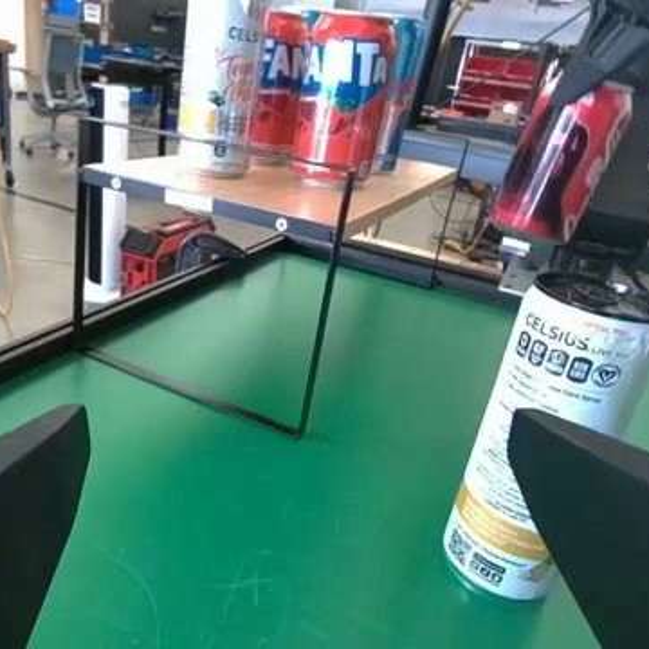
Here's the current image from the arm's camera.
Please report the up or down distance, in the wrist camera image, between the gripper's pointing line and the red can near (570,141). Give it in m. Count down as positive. -0.041
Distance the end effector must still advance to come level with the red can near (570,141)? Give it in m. 0.348
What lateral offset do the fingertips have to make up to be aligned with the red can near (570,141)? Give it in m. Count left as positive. -0.223
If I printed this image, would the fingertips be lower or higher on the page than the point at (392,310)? lower
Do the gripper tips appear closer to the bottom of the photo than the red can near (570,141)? yes
